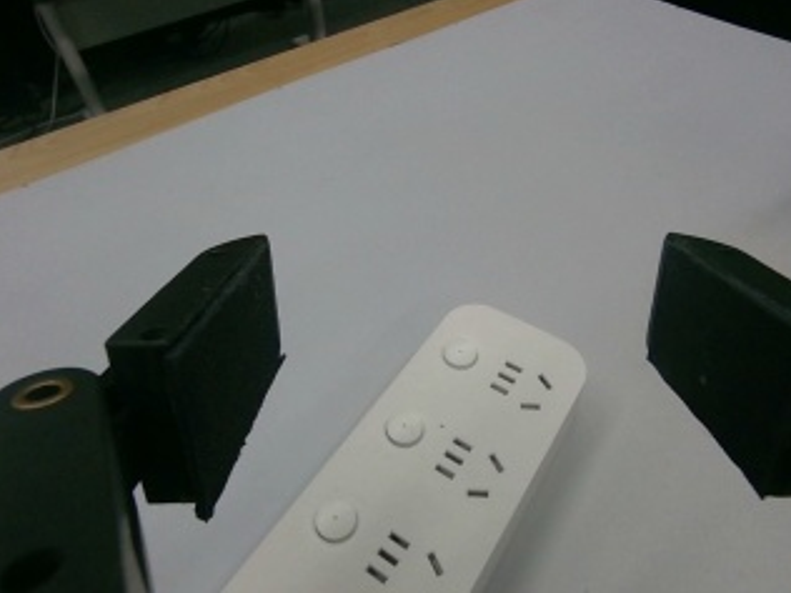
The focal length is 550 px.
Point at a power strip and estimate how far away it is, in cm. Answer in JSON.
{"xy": [399, 521], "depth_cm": 19.0}
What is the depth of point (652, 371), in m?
0.265
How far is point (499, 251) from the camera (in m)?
0.325
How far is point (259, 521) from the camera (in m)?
0.220
